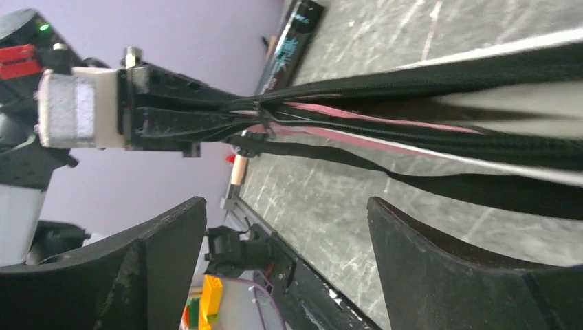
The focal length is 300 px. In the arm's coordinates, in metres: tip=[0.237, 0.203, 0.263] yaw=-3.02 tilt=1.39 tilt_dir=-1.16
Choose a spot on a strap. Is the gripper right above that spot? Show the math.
Strap: pixel (511, 192)
Spot straight below the gripper: (517, 235)
Offset right in the picture ≈ 0.005 m (measured in the arm's xy plane; from this camera angle, the point appears left of the landing spot)
Offset up in the picture ≈ 0.040 m
Picture right, in the arm's axes = (cos(yaw), sin(yaw)) = (cos(-3.02), sin(-3.02)) = (-0.993, -0.121)
Picture up, in the arm's axes = (-sin(yaw), cos(yaw)) = (0.121, -0.993)
Move = offset right · picture right + offset up · picture up = 0.005 · (-0.993, -0.121) + 0.040 · (0.121, -0.993) = (0.000, -0.040) m
New position = tip + move = (0.237, 0.203) + (0.000, -0.040) = (0.237, 0.163) m
Distance to move = √(0.000² + (-0.040)²) = 0.040 m
Lined up (within 0.02 m)? 0.040 ≥ 0.02, so no
